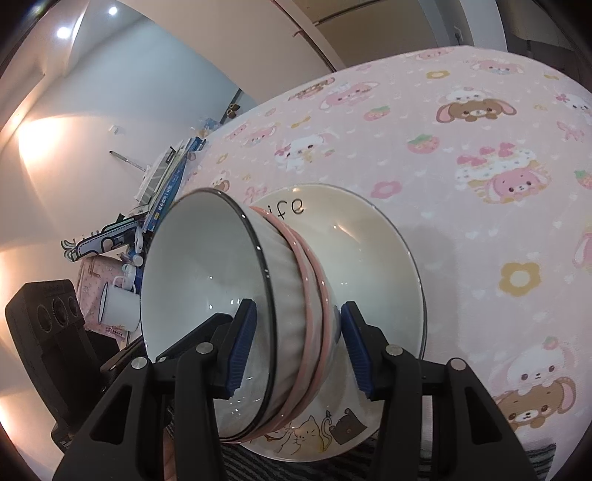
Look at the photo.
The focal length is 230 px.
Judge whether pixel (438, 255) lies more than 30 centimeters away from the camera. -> no
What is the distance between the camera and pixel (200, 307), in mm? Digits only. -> 141
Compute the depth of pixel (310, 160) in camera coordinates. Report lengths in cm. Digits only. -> 25.8
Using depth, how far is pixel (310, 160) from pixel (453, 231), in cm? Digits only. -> 18.0
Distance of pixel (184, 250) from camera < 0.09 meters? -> no
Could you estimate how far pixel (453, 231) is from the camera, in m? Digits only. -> 0.136
